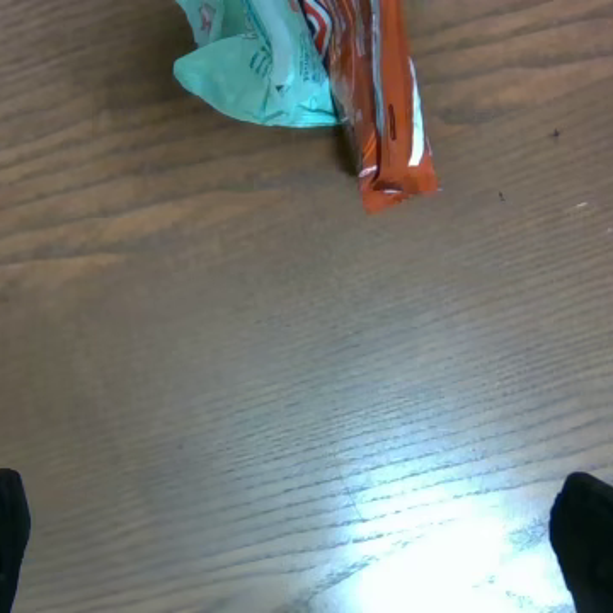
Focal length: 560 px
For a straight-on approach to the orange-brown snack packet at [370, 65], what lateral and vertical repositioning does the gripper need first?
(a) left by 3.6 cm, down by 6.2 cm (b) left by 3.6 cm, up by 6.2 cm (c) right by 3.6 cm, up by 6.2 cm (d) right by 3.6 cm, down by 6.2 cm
(c)
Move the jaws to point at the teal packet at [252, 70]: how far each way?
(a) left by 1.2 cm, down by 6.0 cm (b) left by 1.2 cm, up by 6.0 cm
(b)
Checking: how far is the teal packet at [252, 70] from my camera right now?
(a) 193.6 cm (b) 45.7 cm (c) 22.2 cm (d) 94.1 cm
(c)
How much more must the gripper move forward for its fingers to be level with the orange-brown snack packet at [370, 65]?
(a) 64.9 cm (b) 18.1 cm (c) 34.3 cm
(b)
